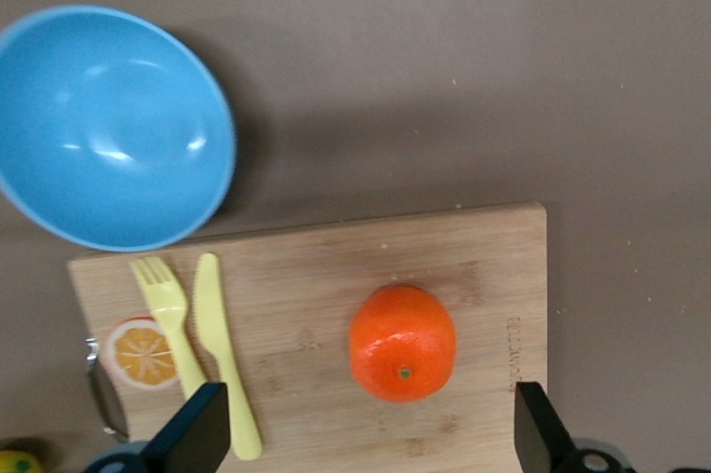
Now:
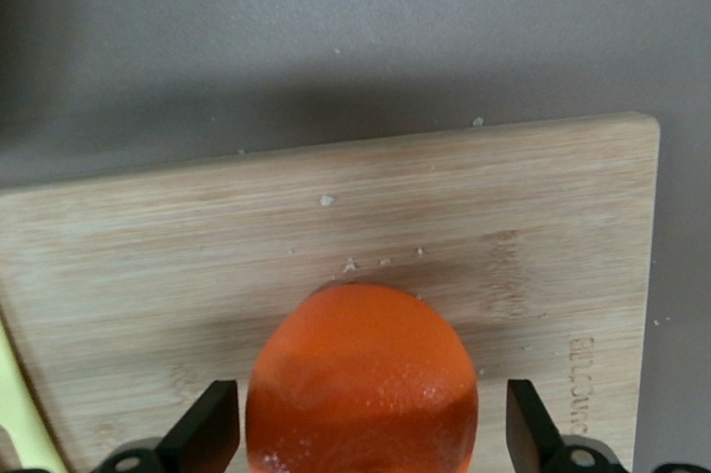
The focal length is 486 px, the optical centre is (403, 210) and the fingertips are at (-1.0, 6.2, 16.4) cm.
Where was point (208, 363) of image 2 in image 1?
[318, 328]
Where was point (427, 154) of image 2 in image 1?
[433, 224]
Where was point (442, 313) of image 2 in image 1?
[441, 302]
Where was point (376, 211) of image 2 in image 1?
[407, 251]
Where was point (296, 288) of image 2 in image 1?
[366, 289]
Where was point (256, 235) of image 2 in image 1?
[349, 262]
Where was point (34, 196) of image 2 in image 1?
[246, 242]
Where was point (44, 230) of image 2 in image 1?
[249, 258]
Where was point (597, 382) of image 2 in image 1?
[523, 342]
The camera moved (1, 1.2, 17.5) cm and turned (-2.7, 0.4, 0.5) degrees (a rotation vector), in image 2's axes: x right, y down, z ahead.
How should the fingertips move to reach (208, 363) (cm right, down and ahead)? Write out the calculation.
Same point in image 1: (318, 328)
Lens distortion: small
With the camera's turn undone = (318, 328) rotated by (2.7, -0.4, -0.5) degrees = (316, 305)
Disparity in x = 316 - 208 = 108 px
Pixels from centre = 316 - 403 = -87 px
Depth = (focal length · move right - pixels from centre · move ahead) / disparity = (486 · 1 - (-87) · 17.5) / 108 = (486 - (-1522.5)) / 108 = 2008.5 / 108 = 18.6 cm
Right of the camera = (x - centre x) · depth / focal length = (208 - 403) · 18.6 / 486 = -7.5 cm
Down from the camera = (y - centre y) · depth / focal length = (363 - 210) · 18.6 / 486 = 5.9 cm
Offset = (right, down, depth) - fingertips = (-7.5, 5.9, 18.6) - (-1.0, 6.2, 16.4) = (-6.5, -0.3, 2.2) cm
Between the fingers? no
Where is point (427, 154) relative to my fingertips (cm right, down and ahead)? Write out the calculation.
Same point in image 1: (433, 224)
Lens distortion: small
With the camera's turn undone = (433, 224) rotated by (2.7, -0.4, -0.5) degrees = (430, 201)
Disparity in y = 201 - 154 = 47 px
Pixels from centre = 201 - 210 = -9 px
Depth = (focal length · move down - pixels from centre · move ahead) / disparity = (486 · 1.2 - (-9) · 17.5) / 47 = (583.2 - (-157.5)) / 47 = 740.7 / 47 = 15.8 cm
Right of the camera = (x - centre x) · depth / focal length = (427 - 403) · 15.8 / 486 = 0.8 cm
Down from the camera = (y - centre y) · depth / focal length = (154 - 210) · 15.8 / 486 = -1.8 cm
Offset = (right, down, depth) - fingertips = (0.8, -1.8, 15.8) - (-1.0, 6.2, 16.4) = (1.8, -8.0, -0.6) cm
Between the fingers? no
